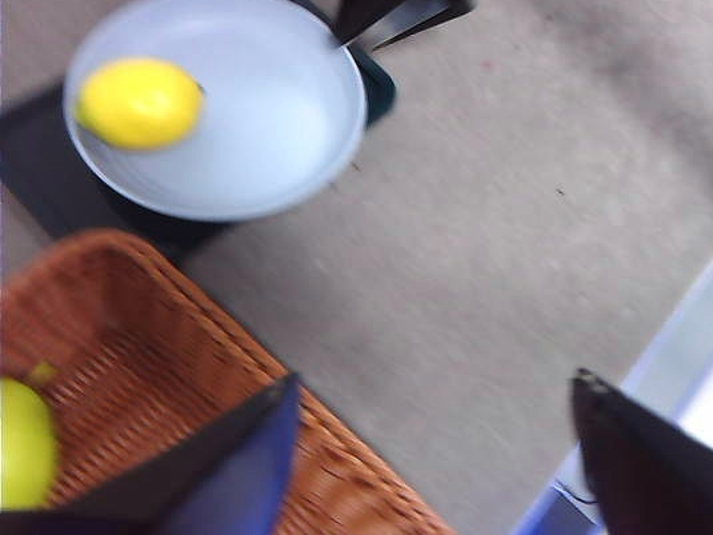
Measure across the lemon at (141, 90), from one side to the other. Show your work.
Physical size ≈ 6.0 cm
Opposite edges: (130, 148), (148, 59)
Apparent size = √((148 − 130)² + (148 − 59)²) = 91 px
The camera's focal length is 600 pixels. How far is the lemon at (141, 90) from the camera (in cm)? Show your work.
Depth = focal length × physical size ÷ apparent size = 600 × 6.0 ÷ 91 = 39.6 cm
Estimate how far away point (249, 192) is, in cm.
43.7
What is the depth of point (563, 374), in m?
0.430
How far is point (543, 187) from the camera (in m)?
0.493
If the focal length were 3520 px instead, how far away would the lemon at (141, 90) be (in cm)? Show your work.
Depth = focal length × physical size ÷ apparent size = 3520 × 6.0 ÷ 91 = 232.1 cm
